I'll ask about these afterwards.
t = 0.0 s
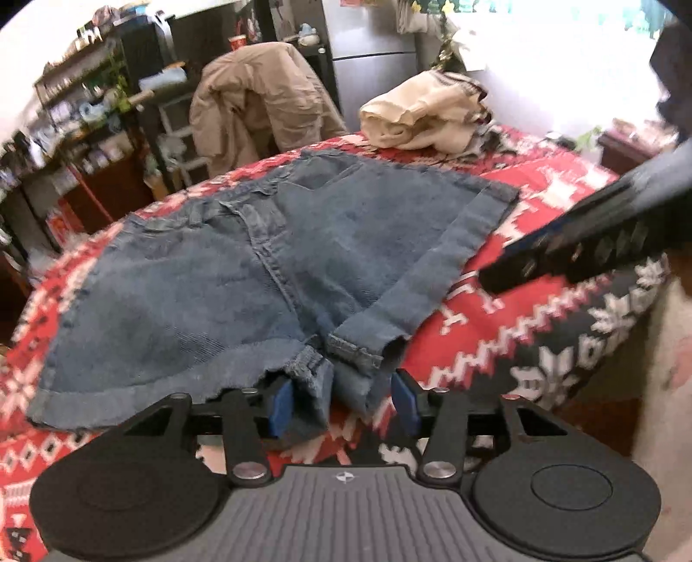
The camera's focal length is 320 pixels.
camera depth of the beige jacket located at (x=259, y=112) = 993mm
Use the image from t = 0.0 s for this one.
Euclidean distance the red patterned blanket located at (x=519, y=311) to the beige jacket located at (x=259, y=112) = 1131mm
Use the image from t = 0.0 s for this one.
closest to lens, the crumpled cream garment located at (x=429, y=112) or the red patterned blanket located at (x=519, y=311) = The red patterned blanket
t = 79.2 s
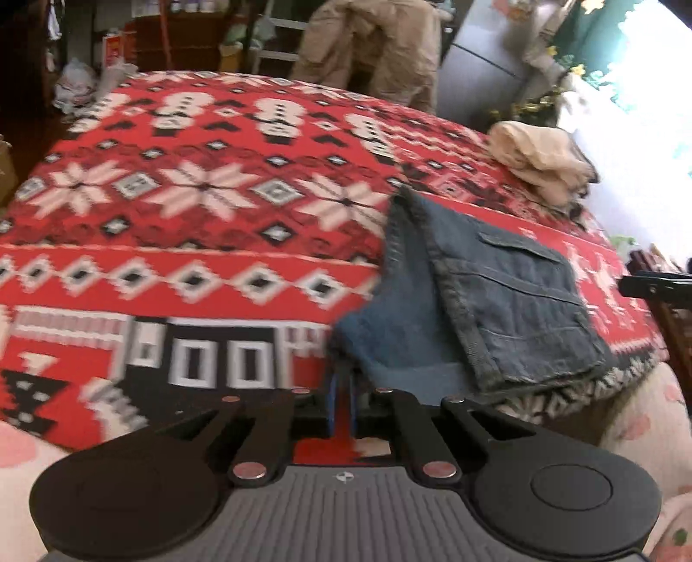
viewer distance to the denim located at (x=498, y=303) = 227mm
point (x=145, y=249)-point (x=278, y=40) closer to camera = Point (x=145, y=249)
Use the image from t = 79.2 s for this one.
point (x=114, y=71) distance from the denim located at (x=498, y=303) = 1929mm
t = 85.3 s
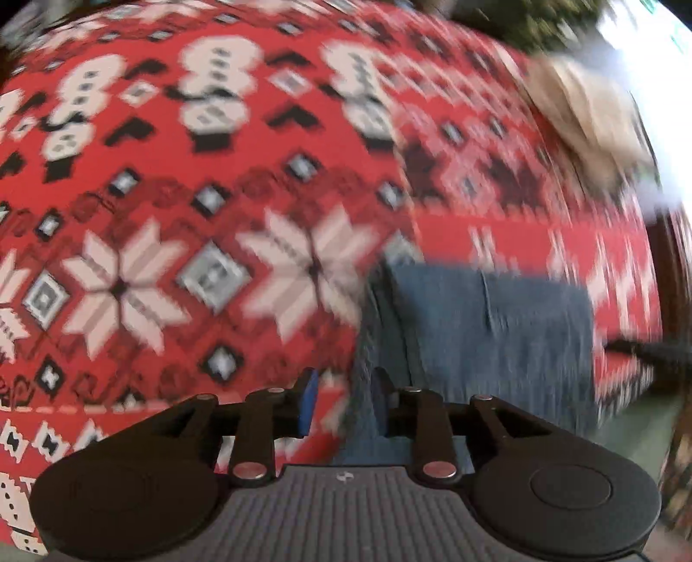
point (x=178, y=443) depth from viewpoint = 62mm
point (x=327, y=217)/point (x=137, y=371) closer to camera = Point (x=137, y=371)
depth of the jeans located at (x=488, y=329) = 205mm
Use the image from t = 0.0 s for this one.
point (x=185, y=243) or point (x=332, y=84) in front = Point (x=185, y=243)
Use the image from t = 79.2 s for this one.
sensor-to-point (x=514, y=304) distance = 238mm
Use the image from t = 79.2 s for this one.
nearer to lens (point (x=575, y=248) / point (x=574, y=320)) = Point (x=574, y=320)
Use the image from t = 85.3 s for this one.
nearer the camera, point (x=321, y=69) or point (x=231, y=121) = Point (x=231, y=121)
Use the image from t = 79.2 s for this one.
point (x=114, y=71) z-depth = 1003mm
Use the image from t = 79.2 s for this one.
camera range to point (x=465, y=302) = 218mm
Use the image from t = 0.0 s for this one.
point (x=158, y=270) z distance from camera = 293mm
